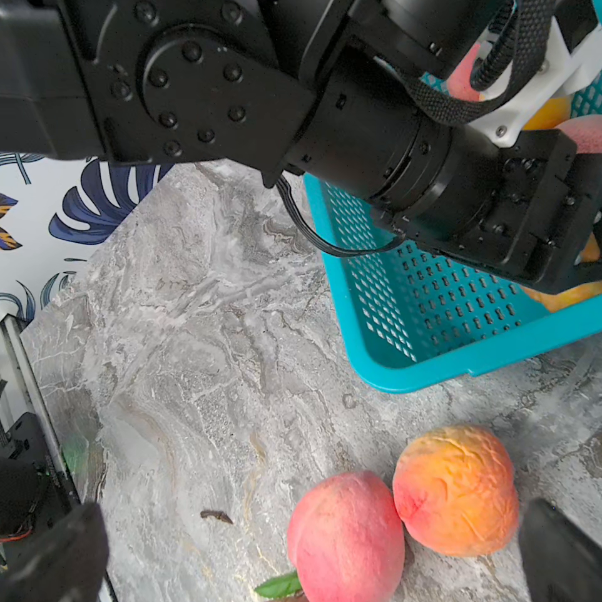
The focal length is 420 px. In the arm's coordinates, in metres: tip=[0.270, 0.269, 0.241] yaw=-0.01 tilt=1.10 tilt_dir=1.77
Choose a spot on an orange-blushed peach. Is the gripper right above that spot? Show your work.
Orange-blushed peach: at (457, 490)
Going straight down, the gripper lands at: (453, 572)
Gap right in the image ~ 0.017 m
Gap up in the image ~ 0.034 m
Image right, in the arm's axes = (cos(yaw), sin(yaw)) = (cos(-0.01), sin(-0.01)) = (1.000, -0.010)
Image up, in the arm's axes = (-sin(yaw), cos(yaw)) = (0.010, 1.000)
Move = gap right * image right + gap up * image up = 0.017 * (1.000, -0.010) + 0.034 * (0.010, 1.000) = (0.017, 0.034) m
Goal = tip + move = (0.270, 0.269) + (0.017, 0.034) = (0.287, 0.303) m
Distance to move = sqrt(0.017**2 + 0.034**2) = 0.038 m
Lined up (within 0.02 m)? 0.038 >= 0.02, so no
